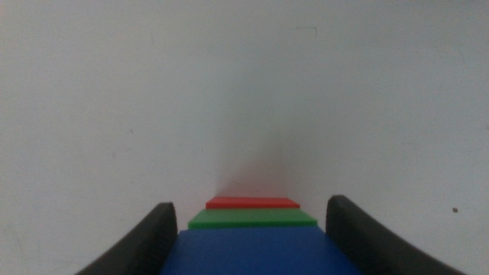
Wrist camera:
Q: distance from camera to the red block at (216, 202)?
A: 0.226 meters
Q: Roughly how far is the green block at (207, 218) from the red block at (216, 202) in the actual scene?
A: 0.019 meters
